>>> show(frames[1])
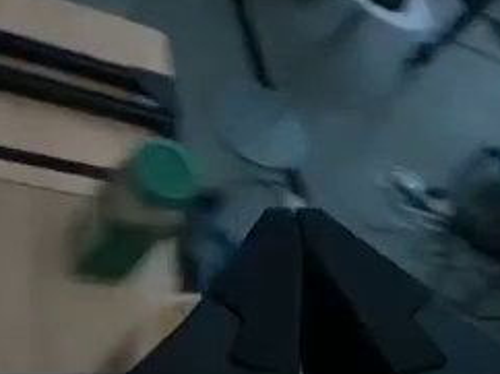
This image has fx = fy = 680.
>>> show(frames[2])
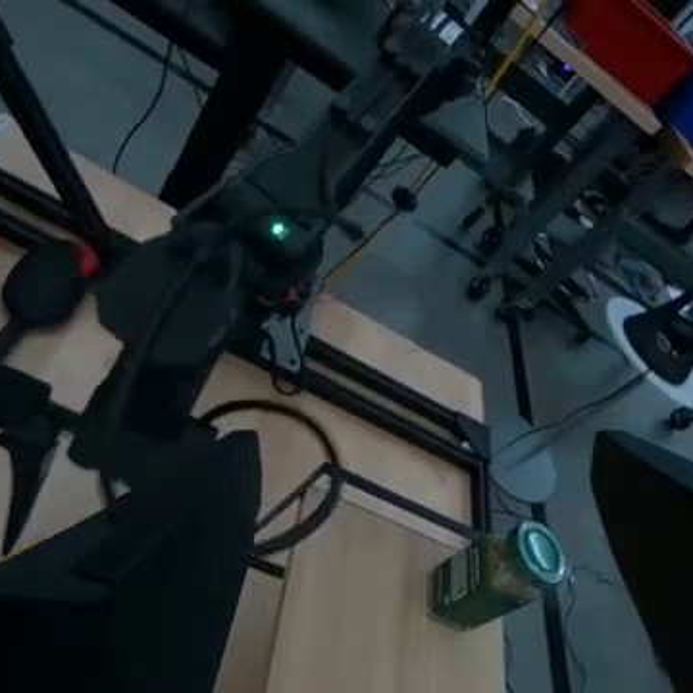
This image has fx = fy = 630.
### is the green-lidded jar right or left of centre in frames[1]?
left

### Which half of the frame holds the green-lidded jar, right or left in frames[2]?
right

